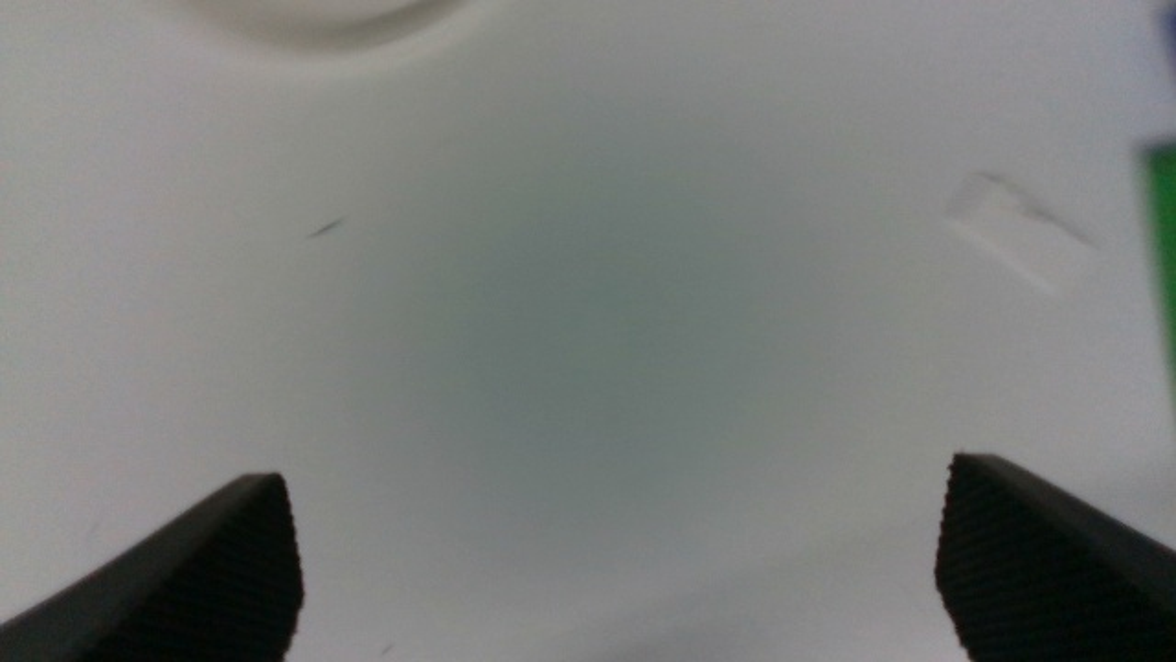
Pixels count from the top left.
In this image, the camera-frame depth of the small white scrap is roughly 31.5 cm.
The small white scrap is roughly 2.6 cm across.
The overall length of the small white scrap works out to 5.5 cm.
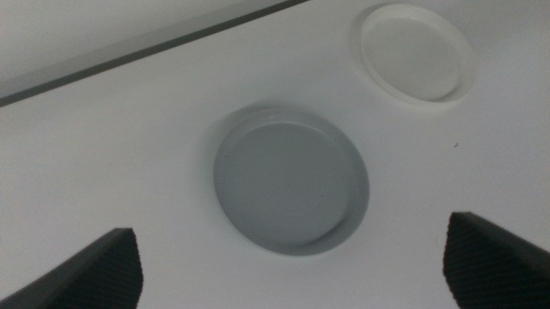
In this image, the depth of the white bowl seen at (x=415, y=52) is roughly 60.6 cm.
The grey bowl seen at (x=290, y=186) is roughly 18.8 cm across.
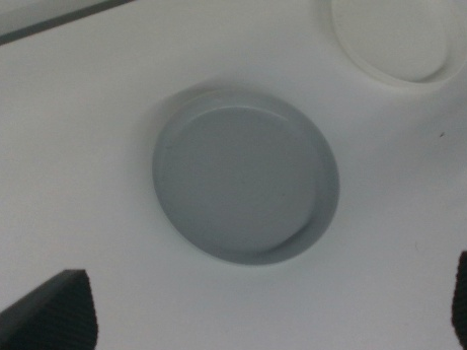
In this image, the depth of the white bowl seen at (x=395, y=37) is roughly 58.5 cm.
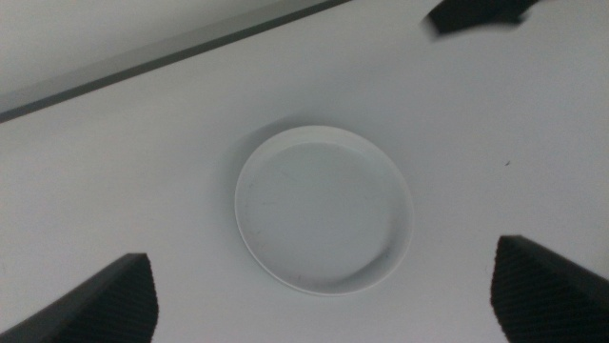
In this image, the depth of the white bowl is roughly 45.8 cm.
